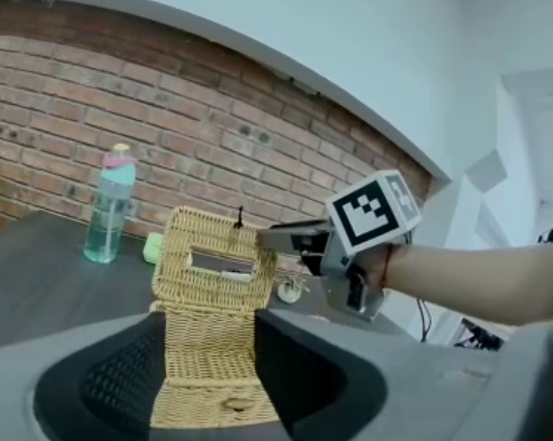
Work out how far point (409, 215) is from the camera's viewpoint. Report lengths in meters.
around 0.223 m

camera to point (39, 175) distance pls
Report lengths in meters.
around 0.428 m

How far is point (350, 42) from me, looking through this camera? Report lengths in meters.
around 0.661 m

